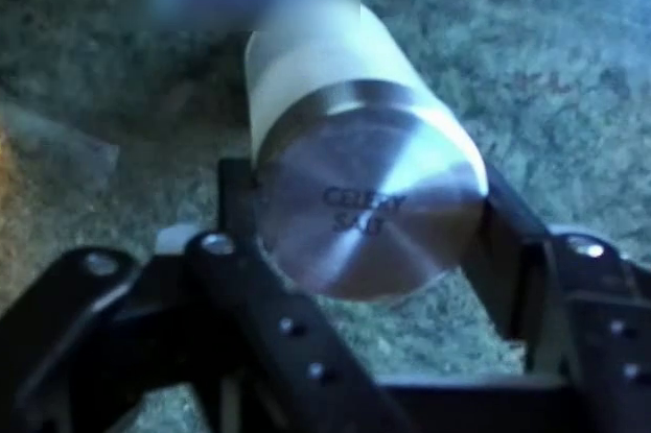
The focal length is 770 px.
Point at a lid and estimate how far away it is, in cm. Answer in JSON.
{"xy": [370, 165], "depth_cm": 14.3}
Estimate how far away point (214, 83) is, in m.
0.237
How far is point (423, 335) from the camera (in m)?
0.271
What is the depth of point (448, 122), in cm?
14.3
